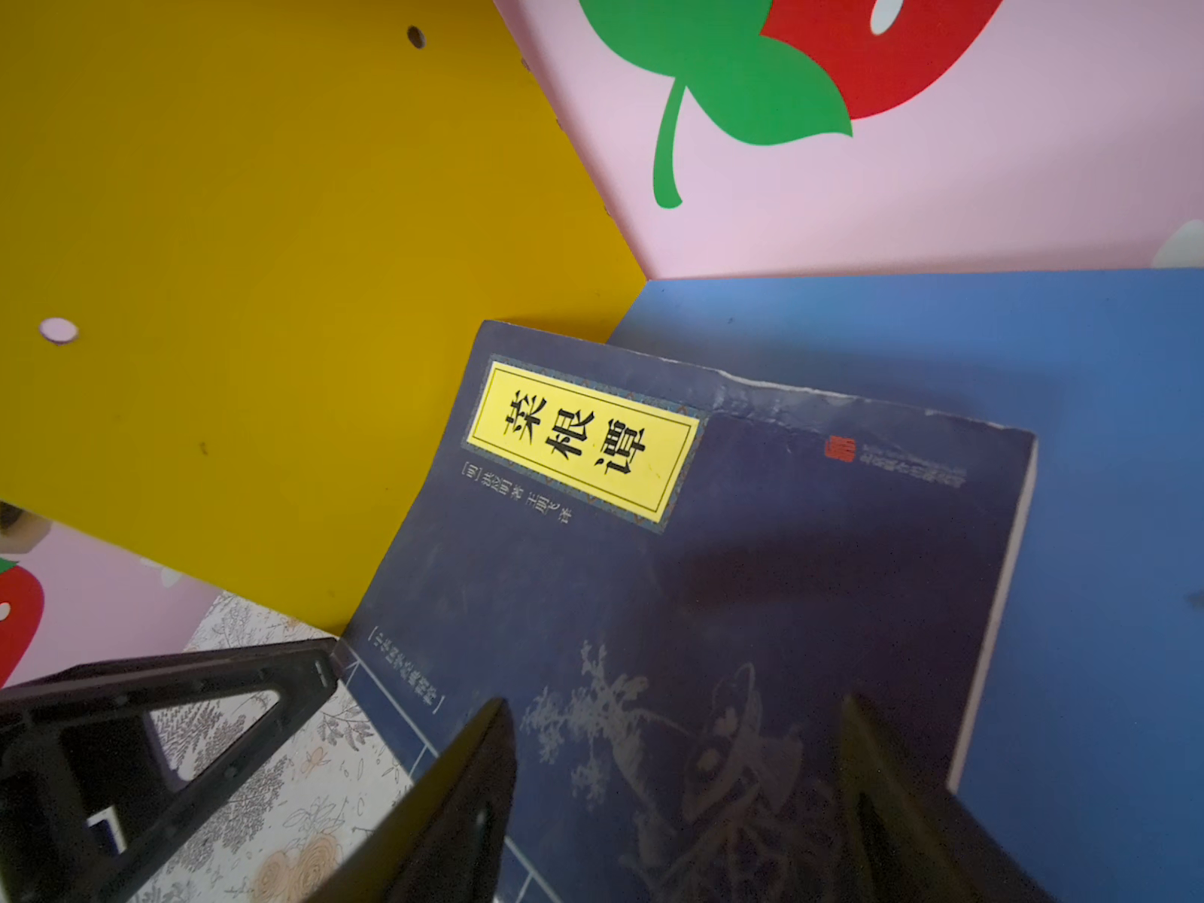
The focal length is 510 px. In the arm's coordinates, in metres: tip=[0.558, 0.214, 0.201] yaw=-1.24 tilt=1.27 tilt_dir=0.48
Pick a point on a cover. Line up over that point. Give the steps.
Cover: pixel (686, 550)
Where the gripper would land: (705, 753)
Error right in the picture ≈ 0.000 m
Error up in the picture ≈ 0.041 m
Picture right, in the arm's axes = (cos(yaw), sin(yaw)) = (cos(-1.24), sin(-1.24)) = (0.325, -0.946)
Picture up, in the arm's axes = (-sin(yaw), cos(yaw)) = (0.946, 0.325)
Move = error right * picture right + error up * picture up = 0.000 * (0.325, -0.946) + 0.041 * (0.946, 0.325) = (0.039, 0.013) m
New position = tip + move = (0.558, 0.214) + (0.039, 0.013) = (0.597, 0.227) m
Distance to move = sqrt(0.039^2 + 0.013^2) = 0.041 m
Lined up already (within 0.02 m)? 0.041 >= 0.02, so no
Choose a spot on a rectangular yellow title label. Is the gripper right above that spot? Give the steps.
Rectangular yellow title label: pixel (606, 443)
Where the gripper would land: (705, 753)
Error right in the picture ≈ -0.021 m
Error up in the picture ≈ 0.076 m
Picture right, in the arm's axes = (cos(yaw), sin(yaw)) = (cos(-1.24), sin(-1.24)) = (0.325, -0.946)
Picture up, in the arm's axes = (-sin(yaw), cos(yaw)) = (0.946, 0.325)
Move = error right * picture right + error up * picture up = -0.021 * (0.325, -0.946) + 0.076 * (0.946, 0.325) = (0.065, 0.045) m
New position = tip + move = (0.558, 0.214) + (0.065, 0.045) = (0.623, 0.259) m
Distance to move = sqrt(0.065^2 + 0.045^2) = 0.079 m
Lined up (within 0.02 m)? 0.079 >= 0.02, so no
